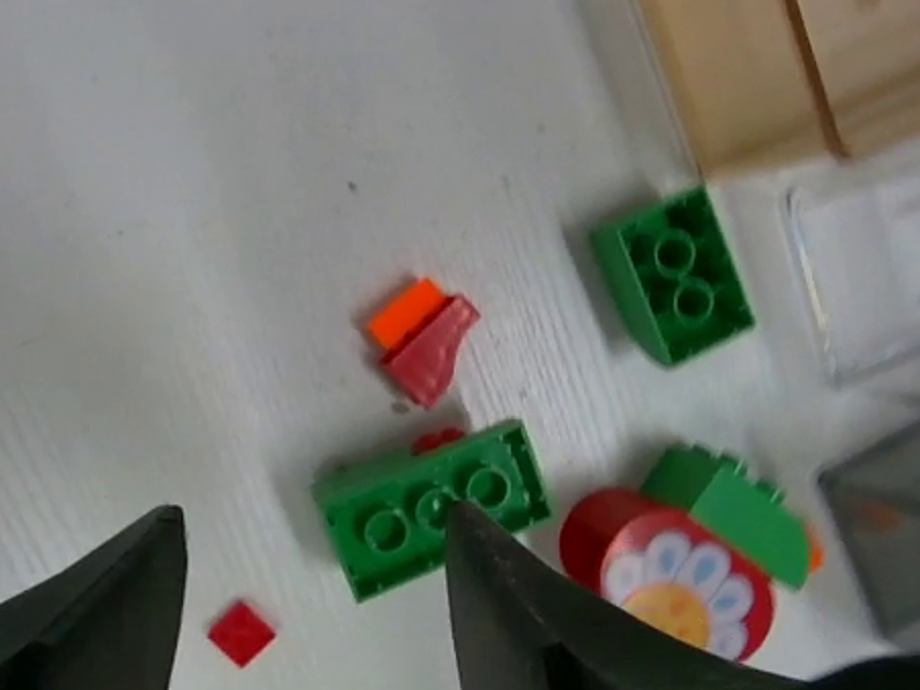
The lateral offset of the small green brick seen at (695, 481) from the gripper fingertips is 4.5 inches to the right.
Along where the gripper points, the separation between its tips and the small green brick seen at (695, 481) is 2.4 inches.
